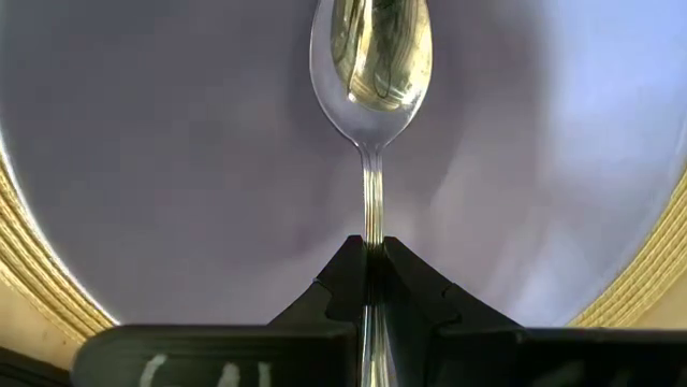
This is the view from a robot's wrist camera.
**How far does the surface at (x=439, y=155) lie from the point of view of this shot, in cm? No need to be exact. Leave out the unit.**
15

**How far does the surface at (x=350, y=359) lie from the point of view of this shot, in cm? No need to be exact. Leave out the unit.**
4

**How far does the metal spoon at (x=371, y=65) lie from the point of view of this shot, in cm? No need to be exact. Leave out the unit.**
10

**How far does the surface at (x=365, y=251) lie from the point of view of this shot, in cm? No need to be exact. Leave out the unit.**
10

